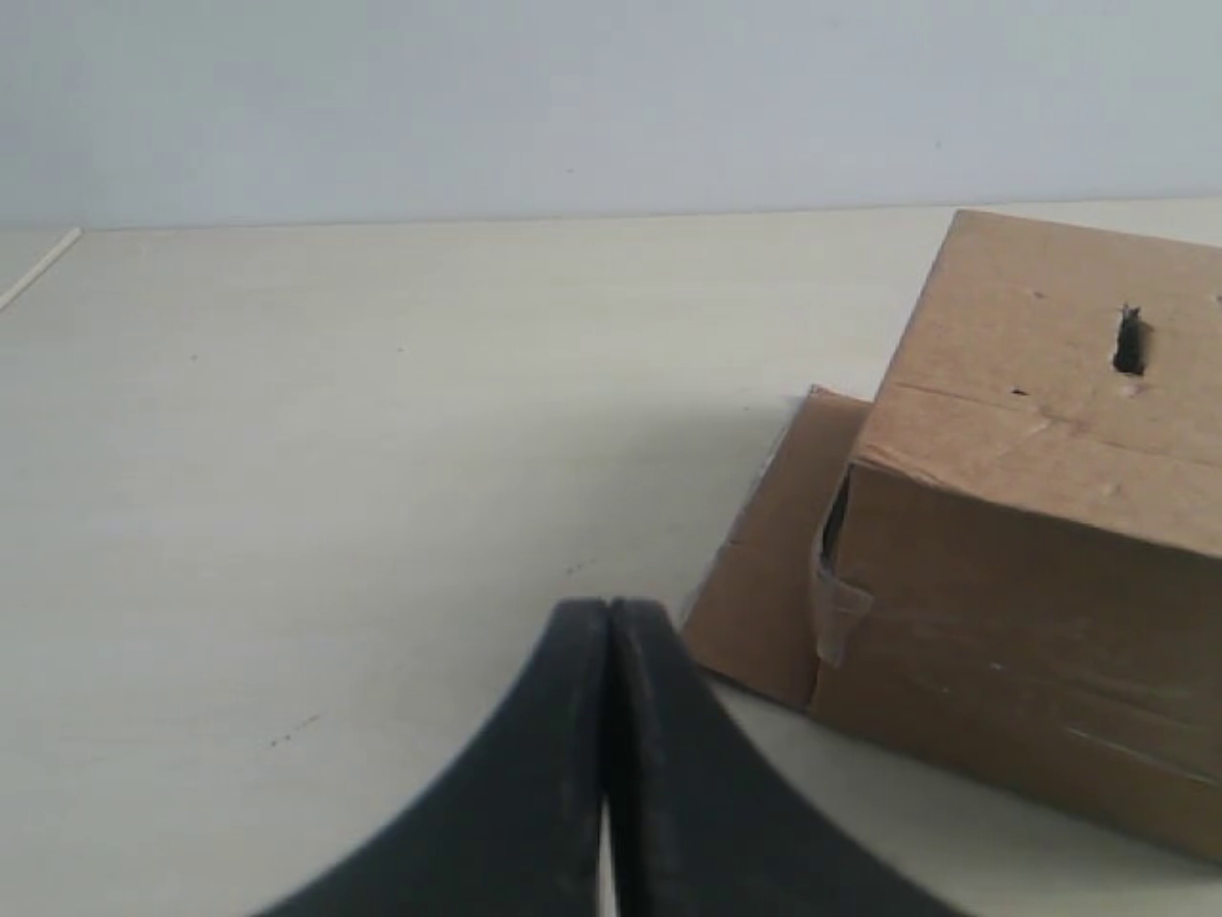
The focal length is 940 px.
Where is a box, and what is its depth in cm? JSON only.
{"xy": [1032, 575], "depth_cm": 25.9}
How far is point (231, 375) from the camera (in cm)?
51.2
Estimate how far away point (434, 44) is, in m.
0.592
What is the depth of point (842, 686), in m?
0.312
